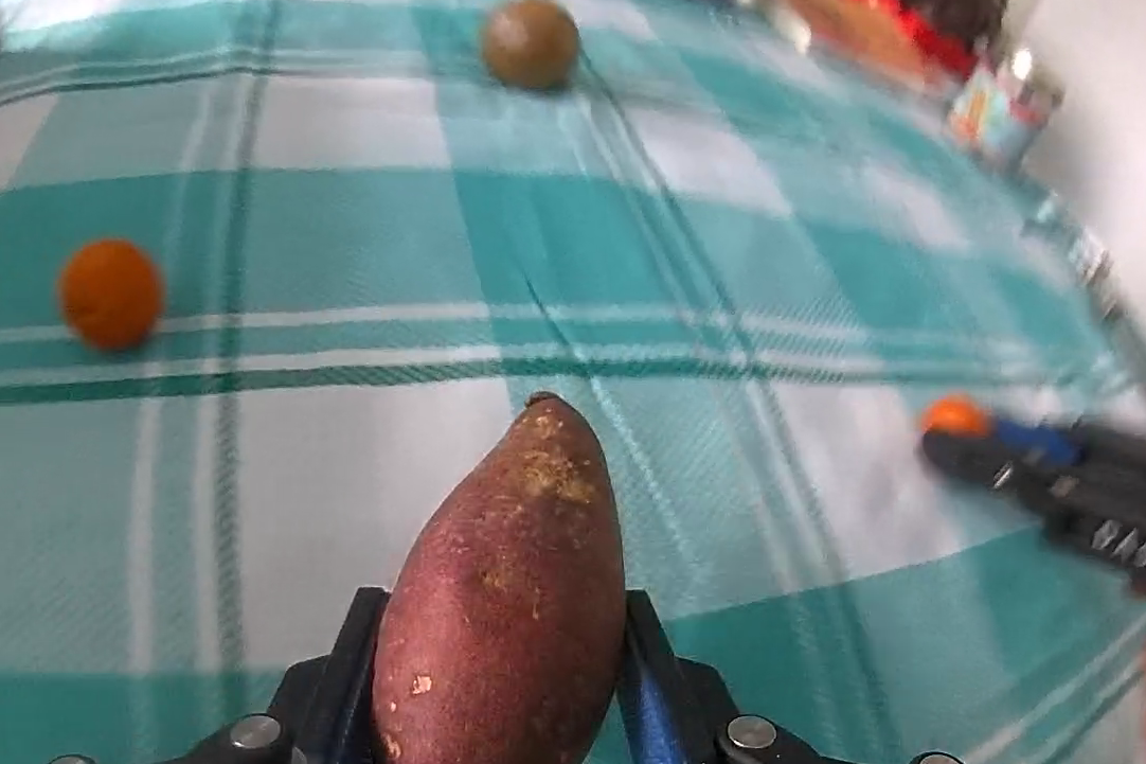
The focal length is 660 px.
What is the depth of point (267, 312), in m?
0.19
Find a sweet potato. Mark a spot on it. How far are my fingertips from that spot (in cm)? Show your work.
Where the fingertips would meet: at (498, 611), depth ≈ 13.1 cm
Sweet potato: at (503, 620), depth ≈ 8.8 cm
Forward = object depth - fingertip depth = 8.8 - 13.1 = -4.3 cm
Right of the fingertips ≈ 0.1 cm
Down from the fingertips ≈ -1.0 cm
Distance = √(forward² + right² + down²) = √((-4.3)² + 0.1² + (-1.0)²) = 4.4 cm
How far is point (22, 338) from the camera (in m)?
0.16
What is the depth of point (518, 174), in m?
0.25
